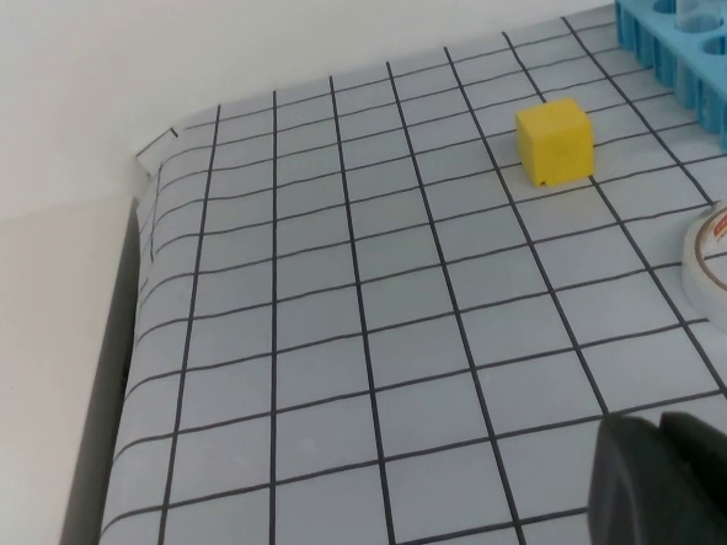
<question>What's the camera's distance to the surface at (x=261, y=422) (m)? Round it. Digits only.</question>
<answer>0.36</answer>
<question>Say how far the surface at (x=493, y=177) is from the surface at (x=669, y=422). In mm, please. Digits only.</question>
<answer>391</answer>
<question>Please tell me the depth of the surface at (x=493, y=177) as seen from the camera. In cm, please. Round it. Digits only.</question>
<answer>49</answer>
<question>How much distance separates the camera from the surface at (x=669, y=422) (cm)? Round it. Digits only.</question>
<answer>11</answer>
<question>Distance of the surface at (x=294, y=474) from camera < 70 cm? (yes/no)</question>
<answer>yes</answer>
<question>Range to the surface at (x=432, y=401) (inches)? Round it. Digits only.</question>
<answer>14</answer>
